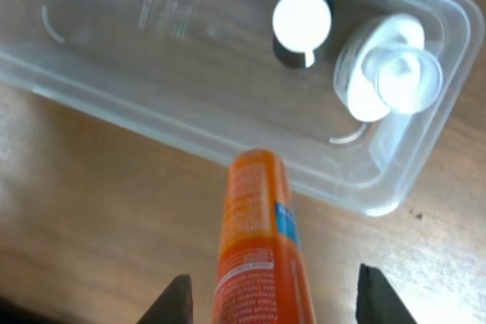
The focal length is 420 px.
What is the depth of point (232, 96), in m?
0.345
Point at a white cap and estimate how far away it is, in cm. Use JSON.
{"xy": [302, 14], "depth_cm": 21.3}
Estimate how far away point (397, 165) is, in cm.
25.6
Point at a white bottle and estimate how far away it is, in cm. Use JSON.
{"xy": [388, 81], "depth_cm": 18.7}
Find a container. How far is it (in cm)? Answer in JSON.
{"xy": [106, 10], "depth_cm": 33.9}
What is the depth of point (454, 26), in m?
0.229
